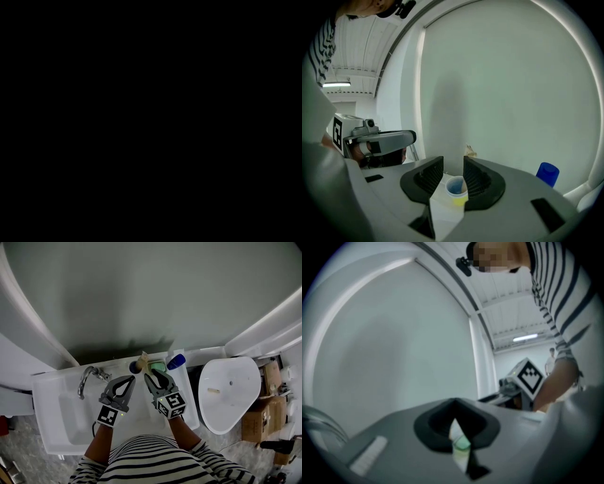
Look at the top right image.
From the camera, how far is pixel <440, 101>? About 45.8 centimetres
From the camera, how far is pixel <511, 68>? About 24.0 centimetres
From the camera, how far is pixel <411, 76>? About 51.7 centimetres
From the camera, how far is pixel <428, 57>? About 50.6 centimetres
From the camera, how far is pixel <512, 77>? About 24.7 centimetres
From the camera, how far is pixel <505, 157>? About 28.8 centimetres
